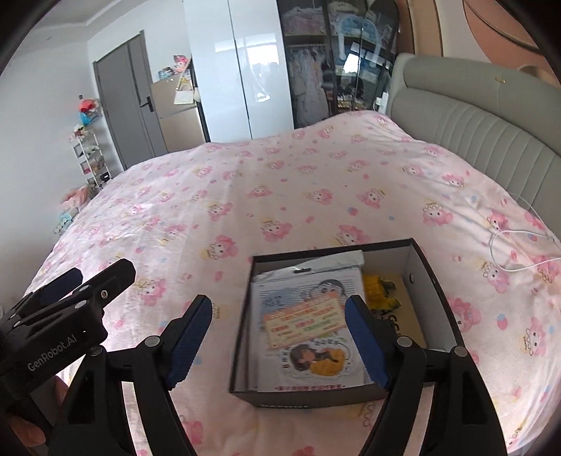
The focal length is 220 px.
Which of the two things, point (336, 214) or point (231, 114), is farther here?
point (231, 114)

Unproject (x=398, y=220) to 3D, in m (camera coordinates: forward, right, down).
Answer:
(0.477, 0.300, -0.050)

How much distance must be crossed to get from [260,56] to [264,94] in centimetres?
36.3

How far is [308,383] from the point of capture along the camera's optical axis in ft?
0.750

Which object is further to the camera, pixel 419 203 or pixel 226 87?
pixel 226 87

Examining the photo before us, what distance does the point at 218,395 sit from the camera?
0.894 ft

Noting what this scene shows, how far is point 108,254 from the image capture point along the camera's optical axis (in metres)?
0.556

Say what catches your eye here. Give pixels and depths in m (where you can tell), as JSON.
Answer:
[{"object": "grey door", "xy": [123, 101], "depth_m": 1.770}, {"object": "grey padded headboard", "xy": [473, 115]}, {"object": "white cable", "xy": [491, 244]}, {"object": "pink patterned bedspread", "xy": [281, 182], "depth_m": 0.763}, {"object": "dark open box", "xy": [437, 291], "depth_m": 0.256}]

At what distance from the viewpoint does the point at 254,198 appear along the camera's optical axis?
0.696 meters

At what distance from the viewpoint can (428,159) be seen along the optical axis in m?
0.591

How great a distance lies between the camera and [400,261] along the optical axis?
0.366 m

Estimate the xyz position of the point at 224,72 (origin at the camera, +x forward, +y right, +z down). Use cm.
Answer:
(138.8, -44.4, -142.4)

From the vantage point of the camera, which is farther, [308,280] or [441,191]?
[441,191]

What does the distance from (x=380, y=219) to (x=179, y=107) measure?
78.68 inches

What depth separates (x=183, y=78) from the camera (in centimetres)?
142.6

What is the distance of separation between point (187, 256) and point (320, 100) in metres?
1.760

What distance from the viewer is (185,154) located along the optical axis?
104.6 cm

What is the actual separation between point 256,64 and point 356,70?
869 mm
